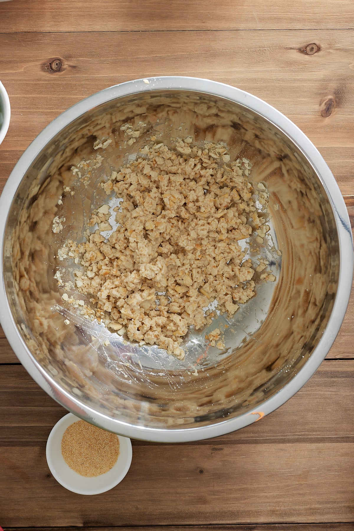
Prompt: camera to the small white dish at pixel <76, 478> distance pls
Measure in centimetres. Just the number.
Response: 42.1

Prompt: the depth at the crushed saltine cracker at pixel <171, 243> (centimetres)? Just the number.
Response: 41.4

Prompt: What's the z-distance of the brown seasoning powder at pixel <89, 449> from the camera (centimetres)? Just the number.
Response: 42.7

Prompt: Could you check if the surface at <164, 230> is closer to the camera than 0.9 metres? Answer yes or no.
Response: yes

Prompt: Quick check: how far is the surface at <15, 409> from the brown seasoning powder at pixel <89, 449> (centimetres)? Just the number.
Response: 7.8

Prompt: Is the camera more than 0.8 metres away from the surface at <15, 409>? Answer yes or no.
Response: no

